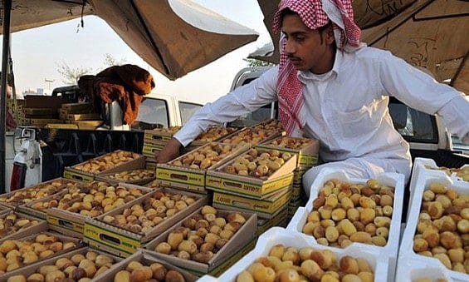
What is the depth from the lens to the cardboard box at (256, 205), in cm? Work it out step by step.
Edges: (212, 204), (289, 199)
Actual size parallel to the image plane: about 39.0 cm
Apparent size = sqrt((289 - 212)^2 + (204 - 199)^2) = 77 px
Focal length: about 400 px
Distance = focal length * actual size / apparent size = 400 * 39.0 / 77 = 202.6 cm
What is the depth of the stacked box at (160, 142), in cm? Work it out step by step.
Edges: (177, 125), (150, 161)
Actual size parallel to the image plane: about 32.8 cm
Apparent size = sqrt((177 - 150)^2 + (161 - 125)^2) = 45 px
Distance = focal length * actual size / apparent size = 400 * 32.8 / 45 = 291.6 cm
